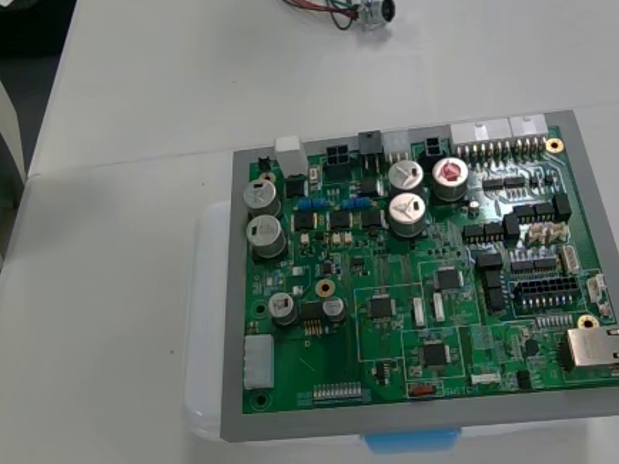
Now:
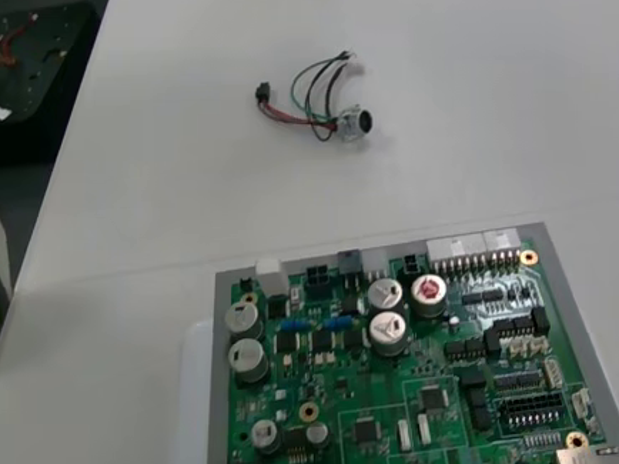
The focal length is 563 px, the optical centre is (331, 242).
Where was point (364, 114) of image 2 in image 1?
[387, 1]
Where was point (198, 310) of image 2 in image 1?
[213, 198]
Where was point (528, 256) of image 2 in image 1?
[554, 144]
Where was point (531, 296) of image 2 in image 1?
[554, 183]
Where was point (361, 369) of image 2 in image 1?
[378, 248]
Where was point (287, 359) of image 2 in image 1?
[304, 237]
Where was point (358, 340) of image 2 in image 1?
[376, 221]
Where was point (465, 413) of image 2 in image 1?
[480, 293]
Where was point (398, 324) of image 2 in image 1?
[418, 205]
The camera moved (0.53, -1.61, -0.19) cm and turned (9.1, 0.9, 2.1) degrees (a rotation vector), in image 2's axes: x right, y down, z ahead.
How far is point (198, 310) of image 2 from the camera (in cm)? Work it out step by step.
Same point in image 1: (213, 198)
Lens distortion: small
Without the rotation = (213, 198) rotated by (-9.1, -0.9, -2.1) degrees = (204, 292)
Disparity in y = 292 − 310 = -18 px
Pixels from centre = 292 − 242 = 50 px
Depth = (focal length × move down − pixels from centre × move ahead) ÷ disparity = (563 × (-1.61) − 50 × (-0.19)) ÷ (-18) = (-906.43 − (-9.5)) ÷ (-18) = -896.93 ÷ (-18) = 49.8 cm
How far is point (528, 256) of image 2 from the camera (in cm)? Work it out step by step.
Same point in image 1: (554, 144)
Lens distortion: small
Without the rotation = (554, 144) rotated by (-9.1, -0.9, -2.1) degrees = (538, 227)
Disparity in y = 227 − 256 = -29 px
Pixels from centre = 227 − 242 = -15 px
Depth = (focal length × move down − pixels from centre × move ahead) ÷ disparity = (563 × (-1.61) − (-15) × (-0.19)) ÷ (-29) = (-906.43 − 2.85) ÷ (-29) = -909.28 ÷ (-29) = 31.4 cm
